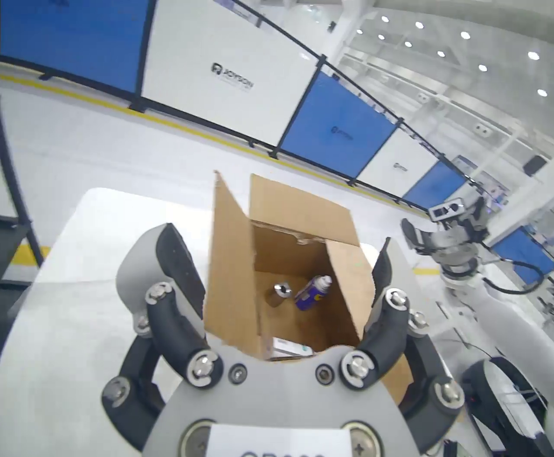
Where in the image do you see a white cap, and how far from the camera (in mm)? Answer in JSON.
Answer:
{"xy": [324, 281], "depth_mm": 448}

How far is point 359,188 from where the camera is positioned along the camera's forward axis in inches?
143.99

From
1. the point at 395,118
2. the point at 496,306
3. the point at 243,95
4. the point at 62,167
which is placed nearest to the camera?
the point at 496,306

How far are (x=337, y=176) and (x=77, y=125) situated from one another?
3.14 meters

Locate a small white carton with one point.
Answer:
(288, 349)

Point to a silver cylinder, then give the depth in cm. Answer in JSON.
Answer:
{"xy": [279, 294], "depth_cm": 44.5}

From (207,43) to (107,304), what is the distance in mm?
2246

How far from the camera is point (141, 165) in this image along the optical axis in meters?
1.43

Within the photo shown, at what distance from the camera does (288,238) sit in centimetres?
43.5

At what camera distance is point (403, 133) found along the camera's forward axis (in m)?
3.01

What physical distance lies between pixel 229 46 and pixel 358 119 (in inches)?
68.24

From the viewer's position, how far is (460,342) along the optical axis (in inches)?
71.64

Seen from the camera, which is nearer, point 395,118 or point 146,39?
point 146,39

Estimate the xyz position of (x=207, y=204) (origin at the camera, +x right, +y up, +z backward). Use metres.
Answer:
(-0.545, 0.181, -1.508)

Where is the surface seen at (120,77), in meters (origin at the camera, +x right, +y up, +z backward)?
(-1.410, 1.313, -1.684)

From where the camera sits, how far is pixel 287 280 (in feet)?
1.79

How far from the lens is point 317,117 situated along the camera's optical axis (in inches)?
98.30

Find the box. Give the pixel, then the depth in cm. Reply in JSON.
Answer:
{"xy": [299, 242], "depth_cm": 45.0}

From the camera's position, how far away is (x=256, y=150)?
2594 mm

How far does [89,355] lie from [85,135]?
172.1 centimetres

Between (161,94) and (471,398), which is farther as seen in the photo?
(161,94)
